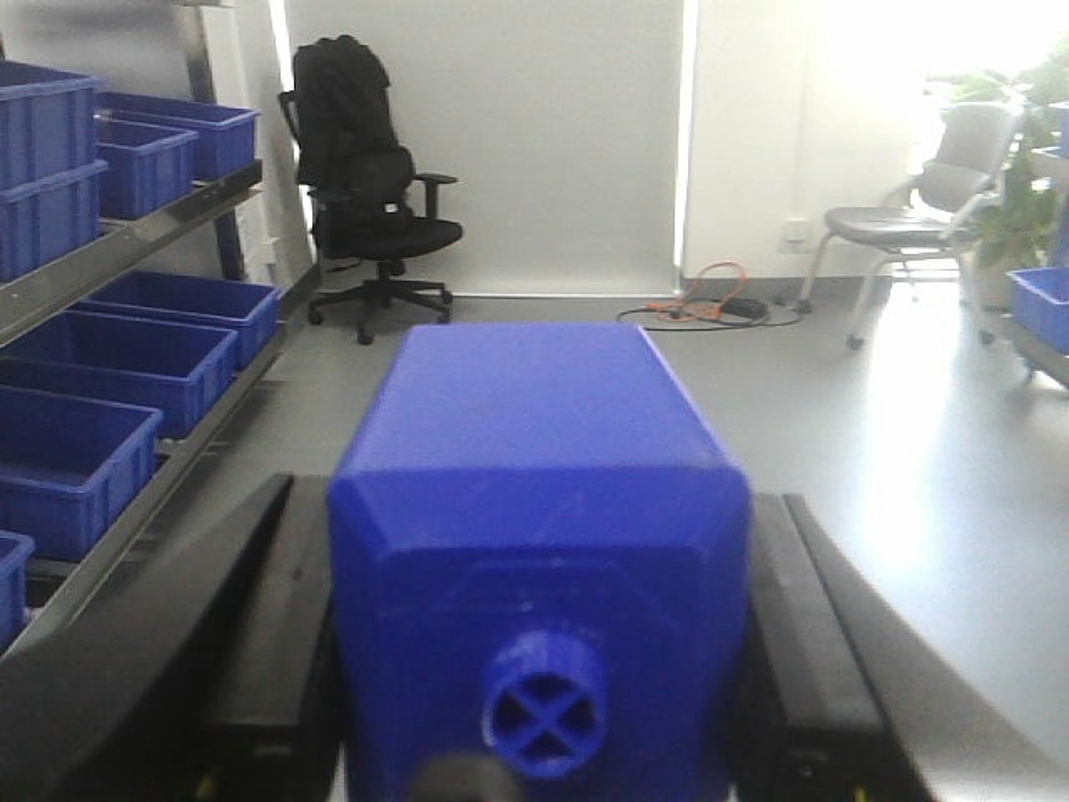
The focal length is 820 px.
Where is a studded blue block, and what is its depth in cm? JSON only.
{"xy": [535, 435], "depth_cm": 8.8}
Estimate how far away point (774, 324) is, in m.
3.398
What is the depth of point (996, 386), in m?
2.778
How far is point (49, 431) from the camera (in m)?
1.675
